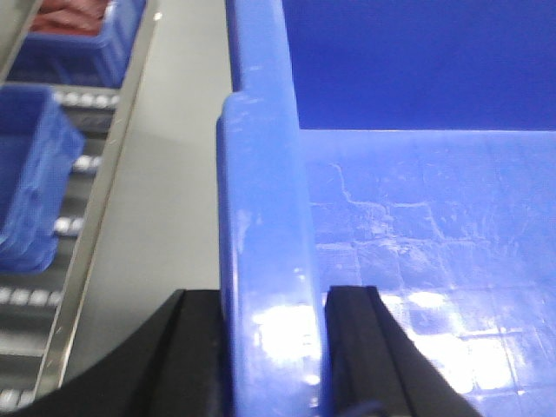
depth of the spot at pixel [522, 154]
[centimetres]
34.8 centimetres

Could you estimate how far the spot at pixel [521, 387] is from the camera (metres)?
0.291 metres

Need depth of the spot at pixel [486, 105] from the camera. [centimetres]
29.5 centimetres

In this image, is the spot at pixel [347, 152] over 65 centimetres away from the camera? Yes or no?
no

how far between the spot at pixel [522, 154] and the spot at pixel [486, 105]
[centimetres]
8.2 centimetres

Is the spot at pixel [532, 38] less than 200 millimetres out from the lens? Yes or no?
no

